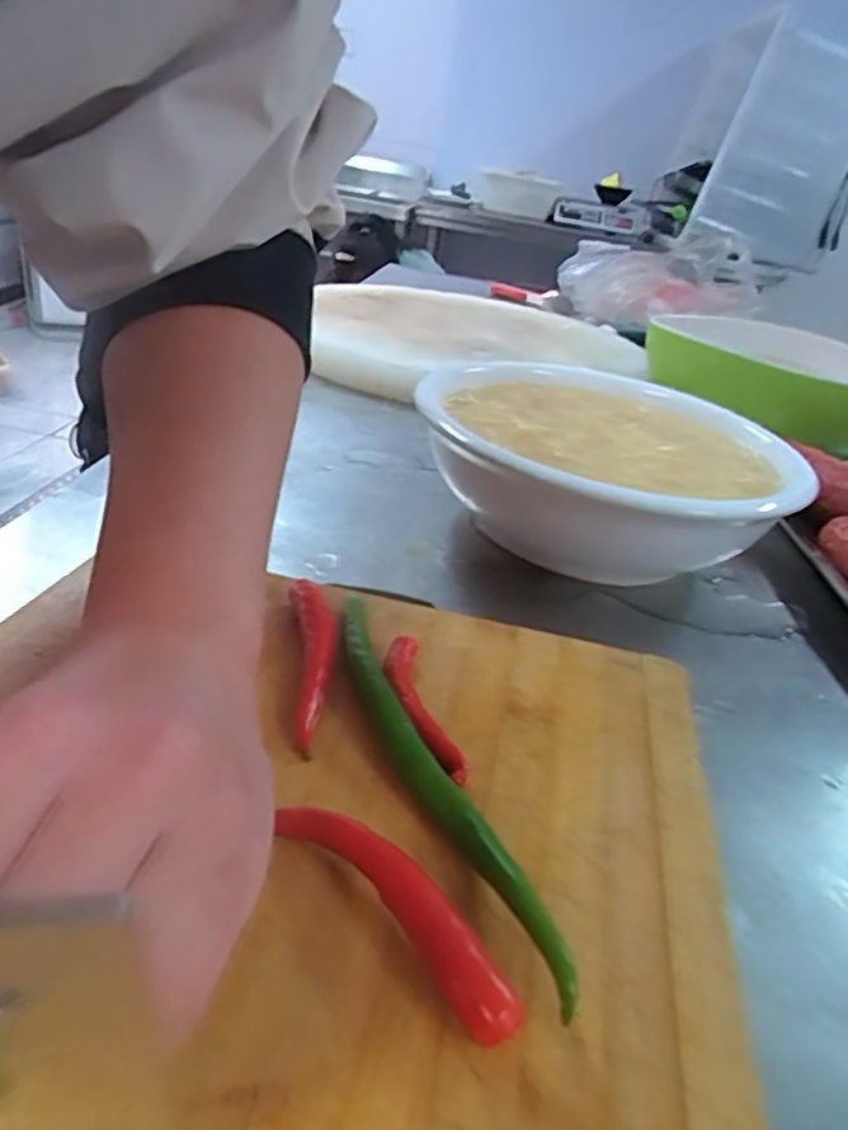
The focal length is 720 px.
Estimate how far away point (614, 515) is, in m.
0.43
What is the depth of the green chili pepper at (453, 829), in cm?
24.1
